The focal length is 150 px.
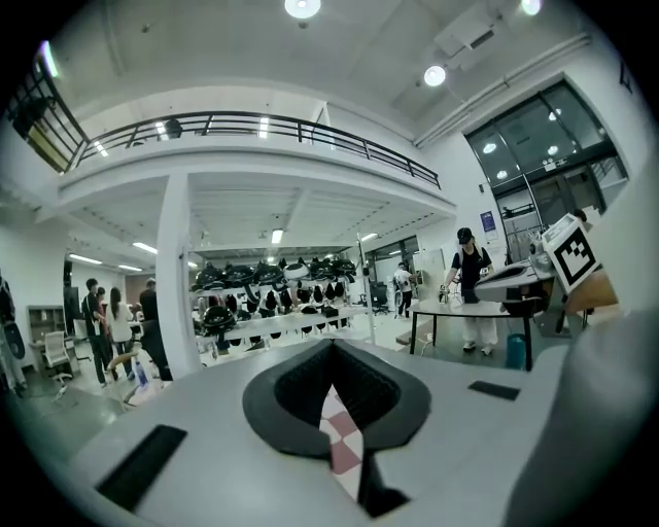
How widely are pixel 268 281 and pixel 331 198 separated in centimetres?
200.9

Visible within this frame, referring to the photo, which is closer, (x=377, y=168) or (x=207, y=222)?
(x=377, y=168)

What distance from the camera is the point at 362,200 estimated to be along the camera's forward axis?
2.999 metres

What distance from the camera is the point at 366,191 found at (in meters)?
2.149

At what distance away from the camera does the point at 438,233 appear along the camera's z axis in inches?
154.39

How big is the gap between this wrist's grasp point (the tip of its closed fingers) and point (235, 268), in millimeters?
1626

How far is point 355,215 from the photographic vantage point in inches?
145.00

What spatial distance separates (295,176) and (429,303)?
2.129m

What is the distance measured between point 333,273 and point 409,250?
449.1 centimetres

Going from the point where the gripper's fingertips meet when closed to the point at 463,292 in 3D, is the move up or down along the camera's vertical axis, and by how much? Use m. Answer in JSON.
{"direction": "down", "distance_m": 0.253}

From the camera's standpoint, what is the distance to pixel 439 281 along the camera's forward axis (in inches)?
144.32

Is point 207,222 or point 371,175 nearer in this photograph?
point 371,175

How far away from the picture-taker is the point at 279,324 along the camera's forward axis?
1.576m

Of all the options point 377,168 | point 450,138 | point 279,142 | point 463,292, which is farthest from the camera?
point 450,138

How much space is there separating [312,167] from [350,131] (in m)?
1.895

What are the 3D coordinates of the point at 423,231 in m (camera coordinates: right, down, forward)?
(2.820, -0.944, 4.343)

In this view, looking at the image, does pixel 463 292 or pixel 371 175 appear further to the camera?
pixel 371 175

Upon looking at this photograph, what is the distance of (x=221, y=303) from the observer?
5.573ft

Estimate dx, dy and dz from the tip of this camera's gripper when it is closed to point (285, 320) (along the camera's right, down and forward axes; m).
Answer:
(-0.545, 0.637, 1.611)

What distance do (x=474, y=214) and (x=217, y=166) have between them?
16.499 ft

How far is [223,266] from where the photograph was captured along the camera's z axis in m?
1.816

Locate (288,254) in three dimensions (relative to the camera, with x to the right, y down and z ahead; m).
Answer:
(-0.654, -0.107, 2.332)

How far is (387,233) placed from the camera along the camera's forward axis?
538.7 centimetres

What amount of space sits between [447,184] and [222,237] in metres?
6.177

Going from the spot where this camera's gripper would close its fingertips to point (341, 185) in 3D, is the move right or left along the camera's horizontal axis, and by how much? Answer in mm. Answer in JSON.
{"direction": "right", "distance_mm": 120}

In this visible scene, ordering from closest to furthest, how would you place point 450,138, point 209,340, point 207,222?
point 209,340
point 207,222
point 450,138

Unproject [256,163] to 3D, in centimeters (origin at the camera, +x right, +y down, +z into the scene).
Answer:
(-82.1, -108.6, 145.2)
